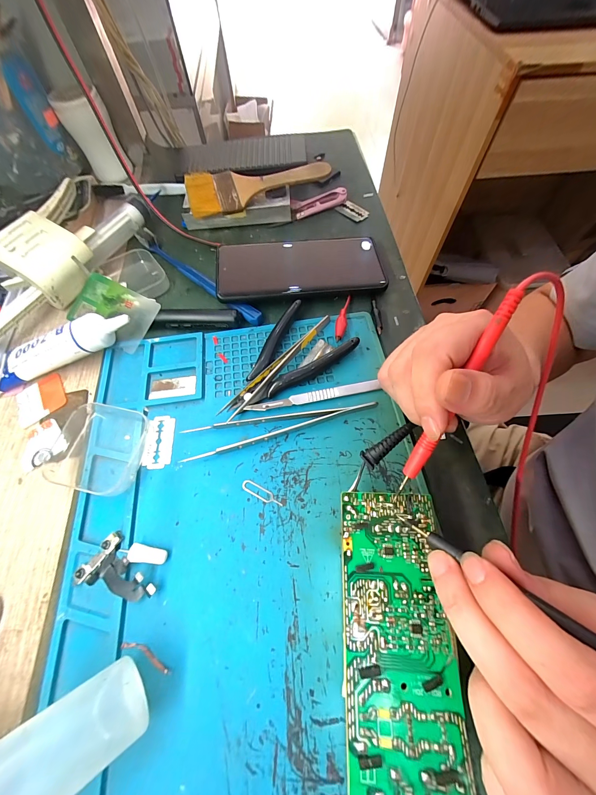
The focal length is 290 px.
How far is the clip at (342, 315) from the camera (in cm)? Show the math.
Edges: (347, 296), (341, 339)
Real span across the line of sight: about 4.0 cm
Apparent span = sqrt((347 - 341)^2 + (339 - 296)^2) = 43 px
Distance from the camera = focal length * real span / apparent span = 290 * 4.0 / 43 = 27.0 cm
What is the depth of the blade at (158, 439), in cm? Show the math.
Edges: (162, 416), (154, 469)
Real span across the line of sight: about 4.3 cm
Apparent span = sqrt((162 - 154)^2 + (469 - 416)^2) = 54 px
Distance from the camera = focal length * real span / apparent span = 290 * 4.3 / 54 = 23.1 cm
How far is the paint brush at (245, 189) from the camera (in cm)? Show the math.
Edges: (185, 188), (330, 175)
Real span across the line of sight: about 16.7 cm
Apparent span = sqrt((330 - 185)^2 + (188 - 175)^2) = 146 px
Distance from the camera = focal length * real span / apparent span = 290 * 16.7 / 146 = 33.2 cm
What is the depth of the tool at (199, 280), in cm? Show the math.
Edges: (155, 244), (262, 323)
Real span across the line of sight: about 13.8 cm
Apparent span = sqrt((262 - 155)^2 + (323 - 244)^2) = 133 px
Distance from the camera = focal length * real span / apparent span = 290 * 13.8 / 133 = 30.1 cm
